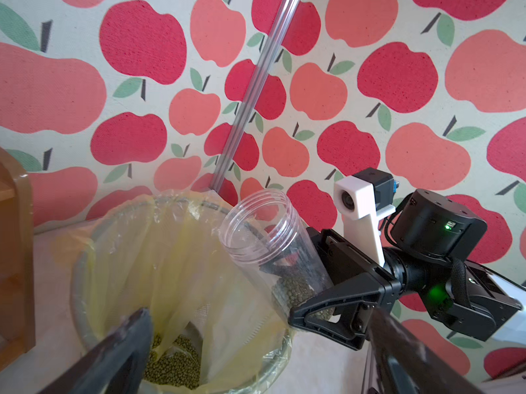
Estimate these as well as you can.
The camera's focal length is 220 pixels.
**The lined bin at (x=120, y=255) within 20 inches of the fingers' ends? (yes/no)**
Yes.

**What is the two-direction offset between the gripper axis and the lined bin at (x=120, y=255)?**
6.3 inches to the left / 3.3 inches down.

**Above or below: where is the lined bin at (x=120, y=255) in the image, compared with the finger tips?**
Above.

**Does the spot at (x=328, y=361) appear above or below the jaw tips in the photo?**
Below.

